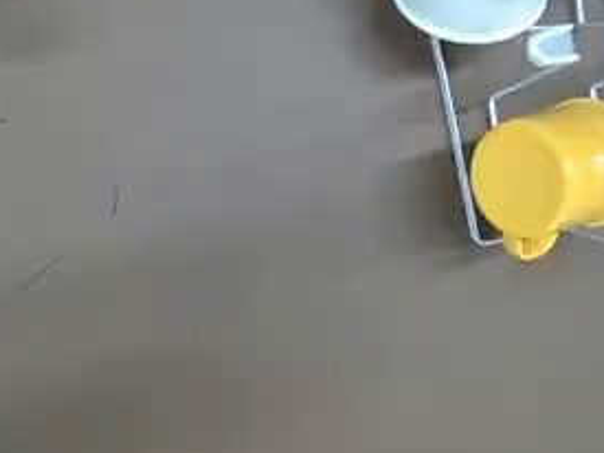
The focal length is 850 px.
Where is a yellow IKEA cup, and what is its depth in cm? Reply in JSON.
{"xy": [556, 170], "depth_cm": 44.0}
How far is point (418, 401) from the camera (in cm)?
61.7
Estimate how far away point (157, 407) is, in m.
0.617
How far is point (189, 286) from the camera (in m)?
0.611
